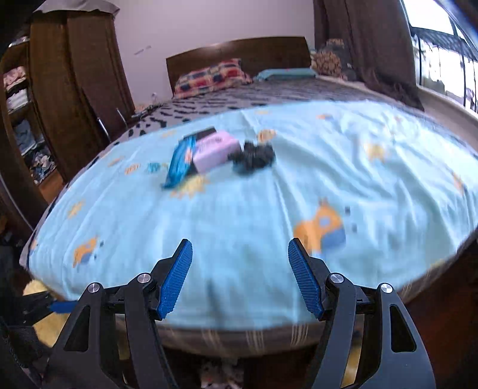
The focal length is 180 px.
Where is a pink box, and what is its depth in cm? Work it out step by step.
Location: (215, 151)
Opposite edges: (193, 162), (236, 138)
Apparent span = √((236 - 193)² + (162 - 138)²) = 49 px
Physical span ≈ 7.4 cm
Distance = focal length × physical span / apparent span = 180 × 7.4 / 49 = 27.2 cm
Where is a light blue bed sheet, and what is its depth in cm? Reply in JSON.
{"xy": [239, 215], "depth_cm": 17.8}
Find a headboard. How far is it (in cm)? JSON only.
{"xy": [239, 51], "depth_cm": 139.1}
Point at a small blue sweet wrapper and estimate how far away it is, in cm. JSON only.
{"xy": [154, 168], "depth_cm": 32.0}
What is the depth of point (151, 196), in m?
0.245
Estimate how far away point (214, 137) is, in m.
0.301
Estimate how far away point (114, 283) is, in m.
0.145
